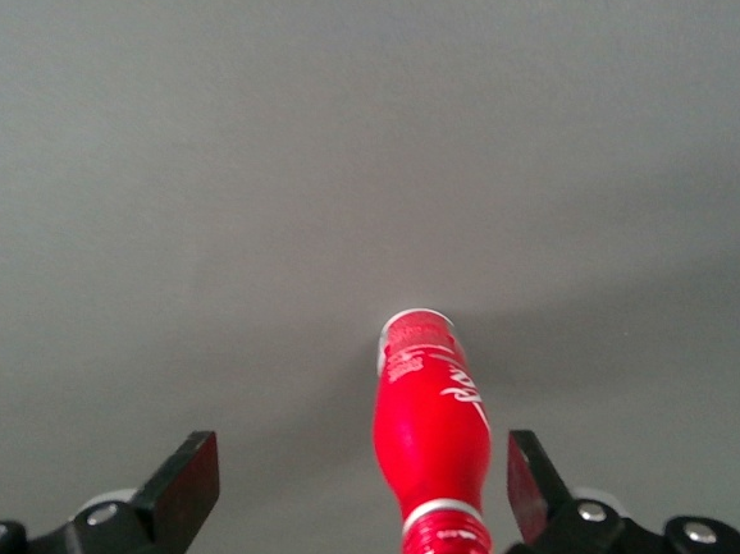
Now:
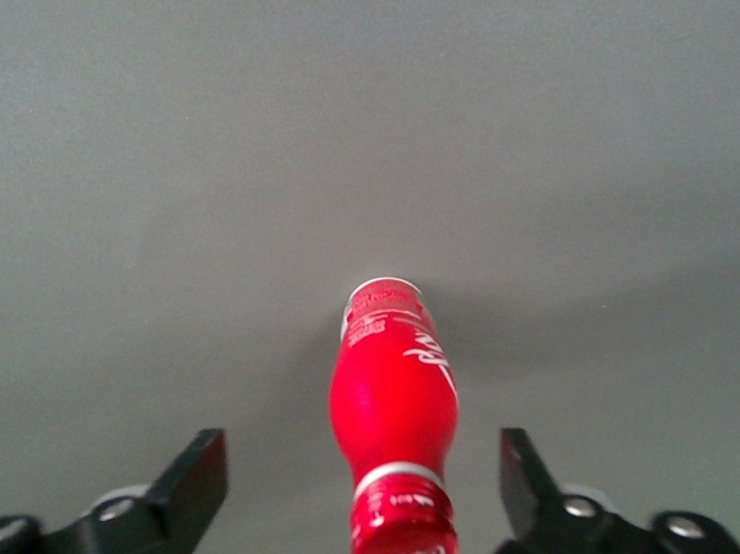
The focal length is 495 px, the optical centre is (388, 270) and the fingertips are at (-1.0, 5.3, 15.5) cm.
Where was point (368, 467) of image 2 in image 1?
[415, 503]
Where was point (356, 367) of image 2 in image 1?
[397, 405]
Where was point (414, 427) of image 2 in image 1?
[453, 465]
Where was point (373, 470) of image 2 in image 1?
[420, 506]
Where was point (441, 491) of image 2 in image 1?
[480, 525]
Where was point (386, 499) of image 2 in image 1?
[433, 534]
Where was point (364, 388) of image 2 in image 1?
[406, 426]
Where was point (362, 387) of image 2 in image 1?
[405, 424]
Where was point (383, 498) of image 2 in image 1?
[431, 533]
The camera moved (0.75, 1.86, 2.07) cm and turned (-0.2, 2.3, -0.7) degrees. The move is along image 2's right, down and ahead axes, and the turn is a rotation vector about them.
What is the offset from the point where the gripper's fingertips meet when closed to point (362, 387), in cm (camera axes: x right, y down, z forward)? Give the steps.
Match in image 1: (405, 424)
Lens distortion: small
With the camera's turn undone = (405, 424) rotated by (0.2, -2.3, 0.7) degrees = (383, 422)
Parallax in y = 422 - 387 = 35 px
Pixels from centre = 422 - 270 = 152 px
Depth = (focal length * move down - pixels from centre * move ahead) / parallax = (495 * 1.86 - 152 * 2.07) / 35 = (920.7 - 314.64) / 35 = 606.06 / 35 = 17.3 cm
Right of the camera = (x - centre x) * depth / focal length = (362 - 388) * 17.3 / 495 = -0.9 cm
Down from the camera = (y - centre y) * depth / focal length = (387 - 270) * 17.3 / 495 = 4.1 cm
From the fingertips = (right, down, depth) - fingertips = (-0.9, 4.1, 17.3) - (-1.0, 5.3, 15.5) = (0.1, -1.2, 1.8) cm
Would the fingertips close on that exact spot? no
